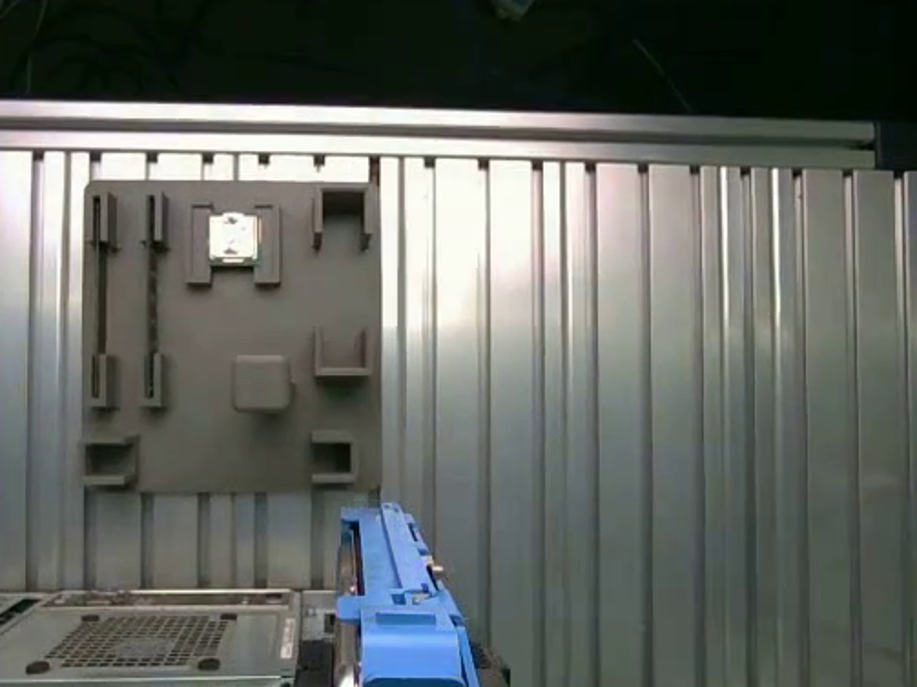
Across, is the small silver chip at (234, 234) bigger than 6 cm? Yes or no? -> No
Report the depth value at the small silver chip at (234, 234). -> 0.490 m
